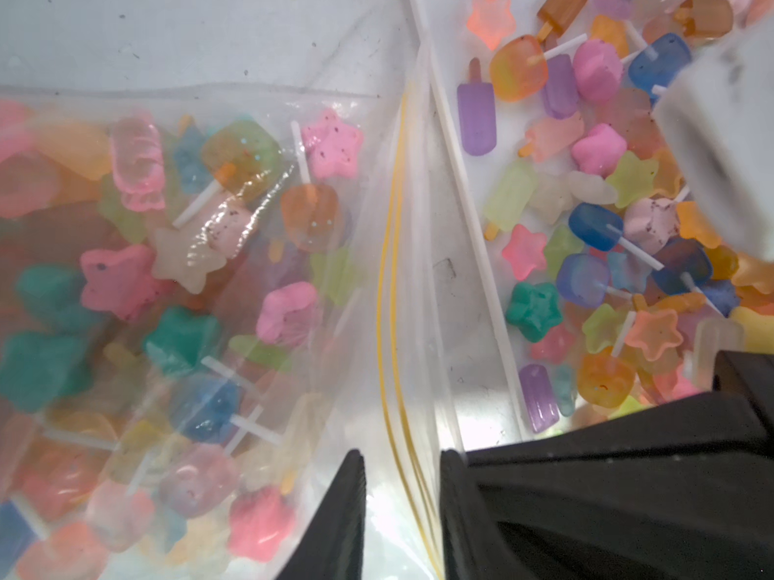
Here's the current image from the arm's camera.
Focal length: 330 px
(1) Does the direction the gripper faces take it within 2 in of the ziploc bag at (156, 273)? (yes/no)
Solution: no
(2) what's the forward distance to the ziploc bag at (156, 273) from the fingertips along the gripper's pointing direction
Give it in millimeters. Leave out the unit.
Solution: 33
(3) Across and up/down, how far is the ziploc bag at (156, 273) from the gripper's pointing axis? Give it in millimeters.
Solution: 81 left, 43 up
